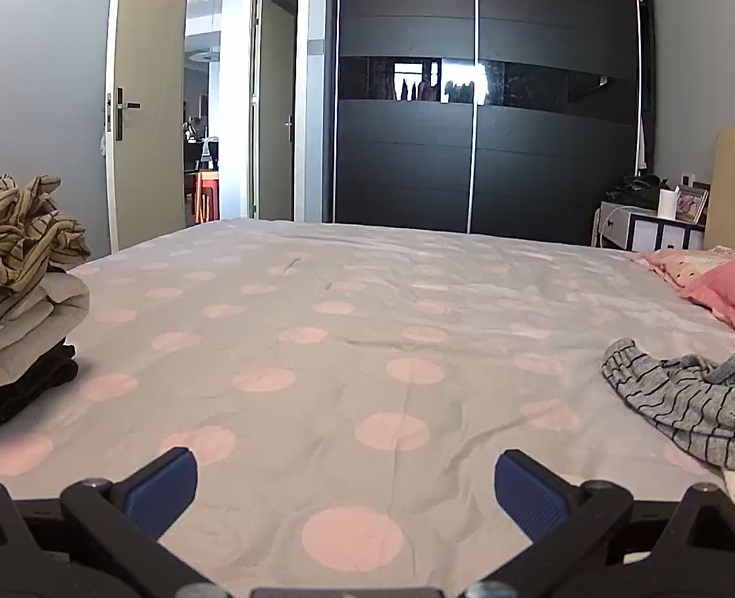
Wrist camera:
**Question:** How far from the camera would you say the spot at pixel (297, 490) is (m)?
**Answer:** 0.37

**Question:** The spot at pixel (297, 490) to the spot at pixel (456, 43), how far (m)?
**Answer:** 2.48

**Question:** Camera-to-spot at pixel (519, 18) range (m)?
**Answer:** 2.18

**Question:** What is the depth value of the spot at pixel (423, 313) (m)?
**Answer:** 0.82

**Question:** Along the viewing direction, how far away is the spot at pixel (321, 257) (m)?
**Answer:** 1.21

